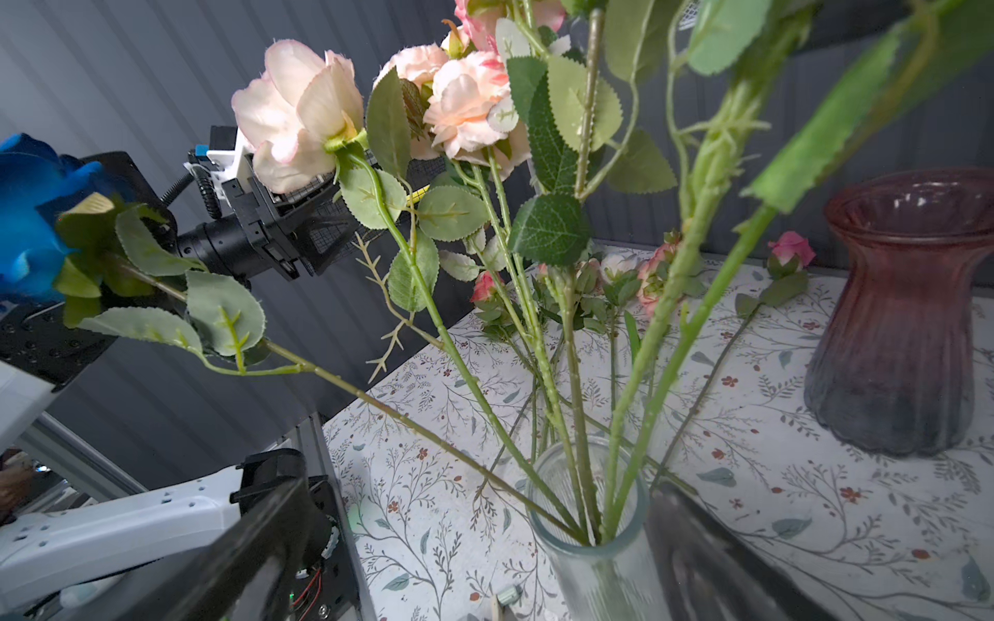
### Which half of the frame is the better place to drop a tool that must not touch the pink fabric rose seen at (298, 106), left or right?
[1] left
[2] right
[2] right

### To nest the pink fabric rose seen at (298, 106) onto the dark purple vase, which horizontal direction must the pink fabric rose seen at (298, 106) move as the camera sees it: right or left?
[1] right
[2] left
[1] right

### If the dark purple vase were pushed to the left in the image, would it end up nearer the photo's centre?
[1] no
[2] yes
[2] yes

